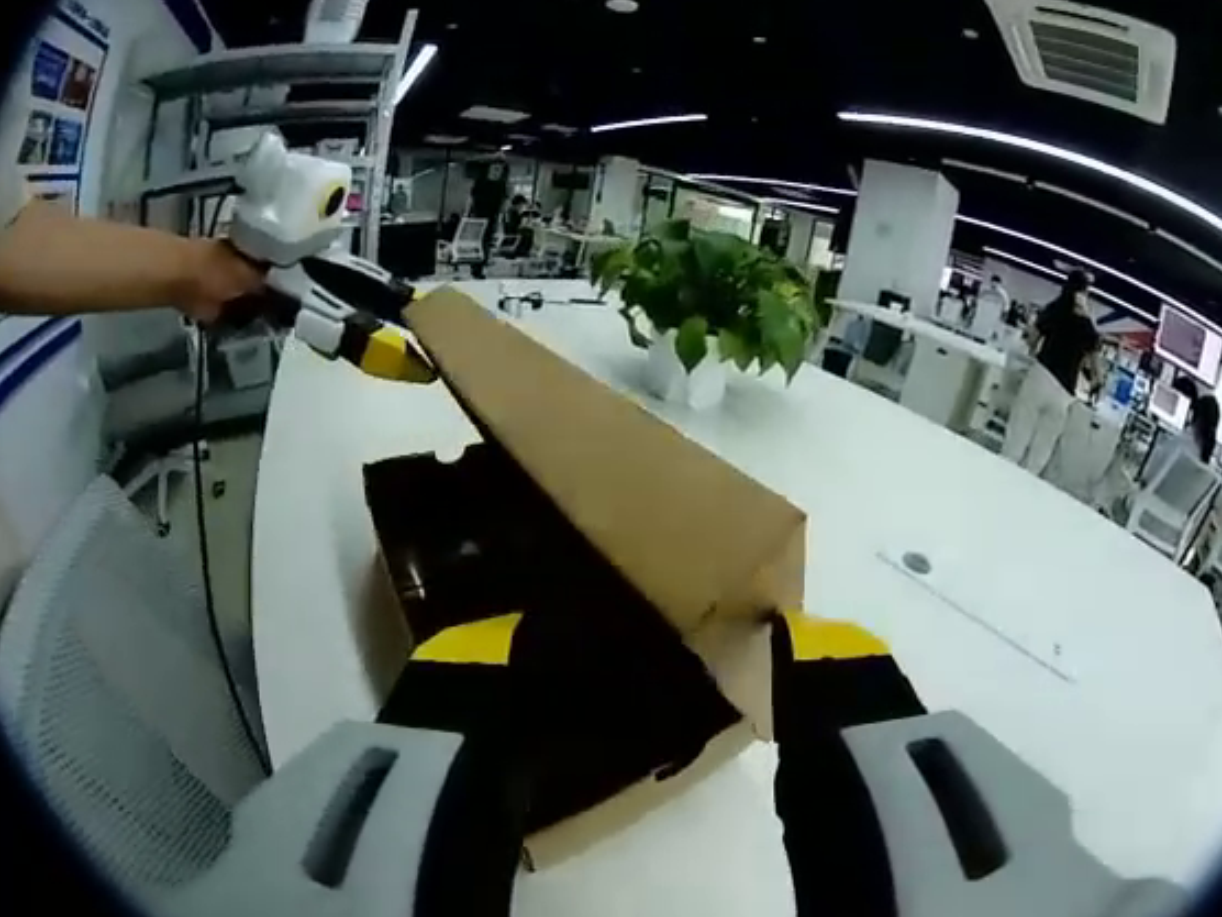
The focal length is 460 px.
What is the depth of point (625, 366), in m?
0.901
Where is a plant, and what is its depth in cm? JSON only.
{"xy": [702, 282], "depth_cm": 63.5}
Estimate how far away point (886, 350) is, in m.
4.224
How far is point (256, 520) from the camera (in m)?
0.324
